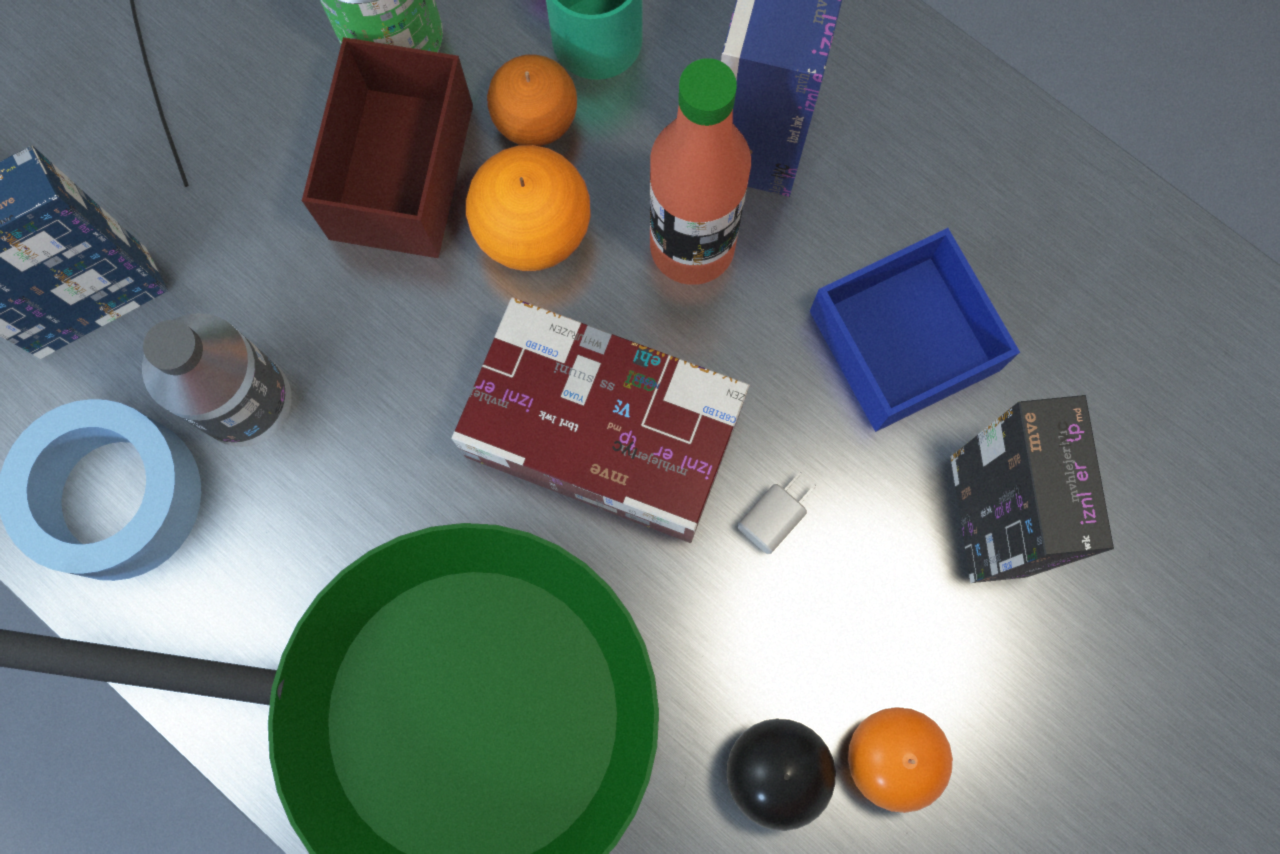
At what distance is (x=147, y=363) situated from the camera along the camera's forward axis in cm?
74.5

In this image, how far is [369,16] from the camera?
812mm

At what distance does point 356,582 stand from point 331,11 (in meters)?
0.376

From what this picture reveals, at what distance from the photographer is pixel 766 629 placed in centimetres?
81.3

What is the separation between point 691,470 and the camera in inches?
30.33

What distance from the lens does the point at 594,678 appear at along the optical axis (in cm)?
80.3

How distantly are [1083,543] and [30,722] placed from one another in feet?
5.118

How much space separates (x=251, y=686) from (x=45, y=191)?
31.5 cm

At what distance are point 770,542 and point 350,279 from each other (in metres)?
0.344

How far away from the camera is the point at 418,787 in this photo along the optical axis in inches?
31.05

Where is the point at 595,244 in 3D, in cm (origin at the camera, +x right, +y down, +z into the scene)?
(-3.1, -12.8, 87.1)

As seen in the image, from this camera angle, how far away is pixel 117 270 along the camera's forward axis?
806 mm

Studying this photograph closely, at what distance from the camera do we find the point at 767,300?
861 millimetres

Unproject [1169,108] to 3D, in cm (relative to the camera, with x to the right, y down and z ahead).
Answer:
(81.9, -49.3, 191.5)

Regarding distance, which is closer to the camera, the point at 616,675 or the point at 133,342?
the point at 616,675
